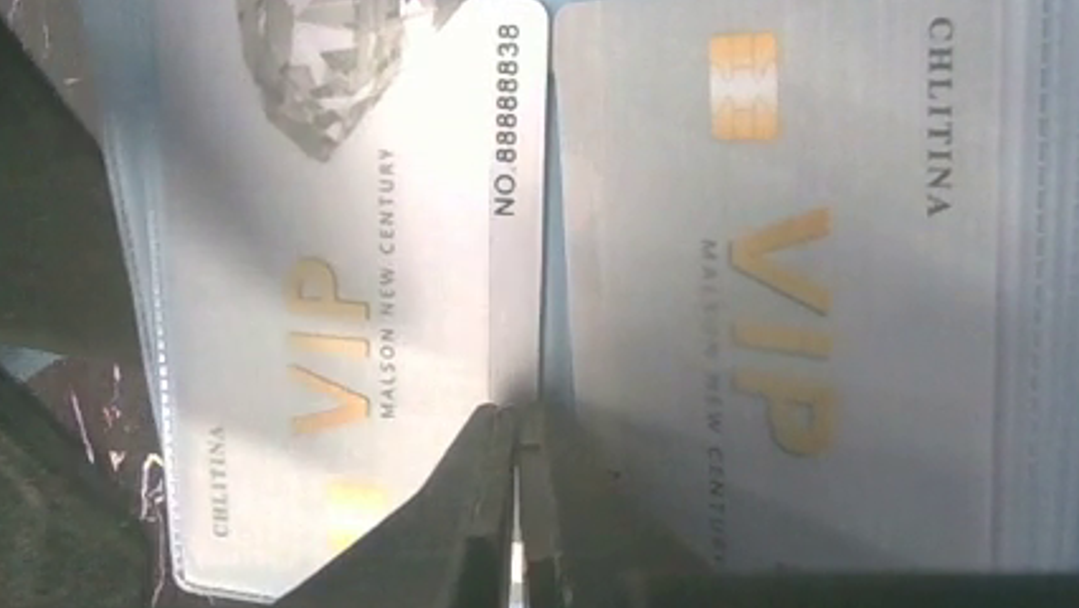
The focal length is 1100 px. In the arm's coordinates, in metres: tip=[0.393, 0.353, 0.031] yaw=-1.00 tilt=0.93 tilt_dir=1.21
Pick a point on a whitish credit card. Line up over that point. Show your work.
Whitish credit card: at (353, 100)
Where the gripper would land: (473, 412)
Gap right in the picture ~ -0.015 m
Gap up in the picture ~ 0.042 m
Picture right, in the arm's axes = (cos(yaw), sin(yaw)) = (cos(-1.00), sin(-1.00)) = (0.540, -0.841)
Picture up, in the arm's axes = (-sin(yaw), cos(yaw)) = (0.841, 0.540)
Move = gap right * picture right + gap up * picture up = -0.015 * (0.540, -0.841) + 0.042 * (0.841, 0.540) = (0.027, 0.035) m
Target = tip + move = (0.393, 0.353) + (0.027, 0.035) = (0.420, 0.388) m
Distance to move = sqrt(0.027**2 + 0.035**2) = 0.044 m
Lined up before the move (within 0.02 m)? 0.044 >= 0.02, so no
